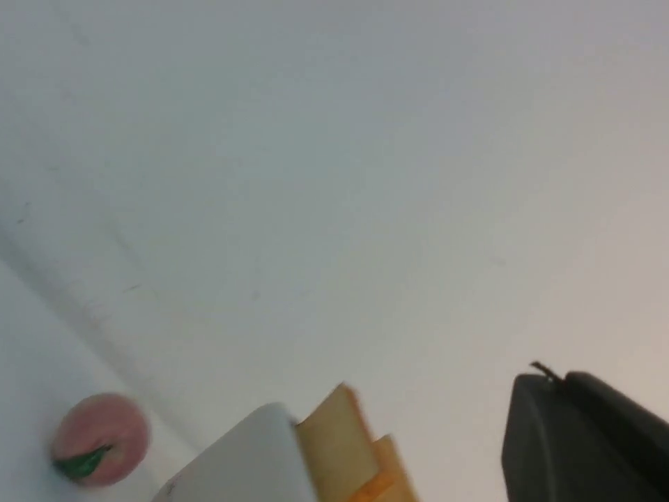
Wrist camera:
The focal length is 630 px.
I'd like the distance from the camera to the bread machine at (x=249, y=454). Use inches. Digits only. 21.1
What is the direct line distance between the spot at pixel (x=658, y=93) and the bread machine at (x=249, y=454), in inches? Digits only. 25.3
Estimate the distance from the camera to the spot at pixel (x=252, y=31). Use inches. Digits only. 28.6
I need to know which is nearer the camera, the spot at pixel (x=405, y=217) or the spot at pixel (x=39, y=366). spot at pixel (x=39, y=366)
